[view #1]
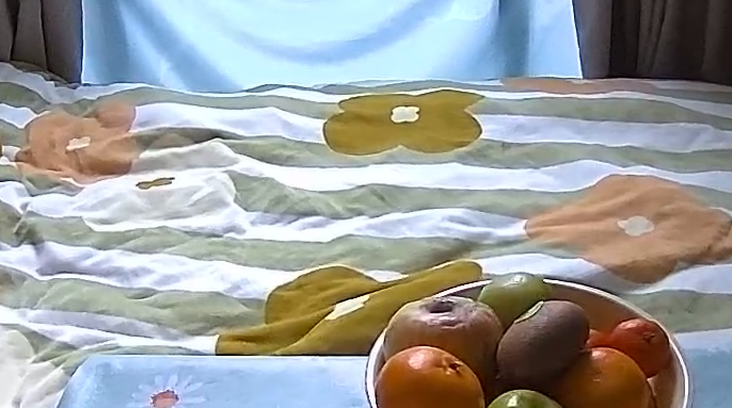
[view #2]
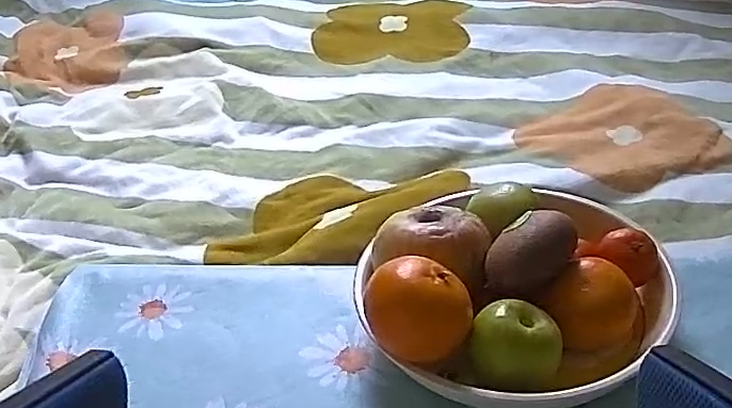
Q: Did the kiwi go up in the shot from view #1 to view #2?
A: Yes.
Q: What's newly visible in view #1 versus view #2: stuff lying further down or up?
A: Up.
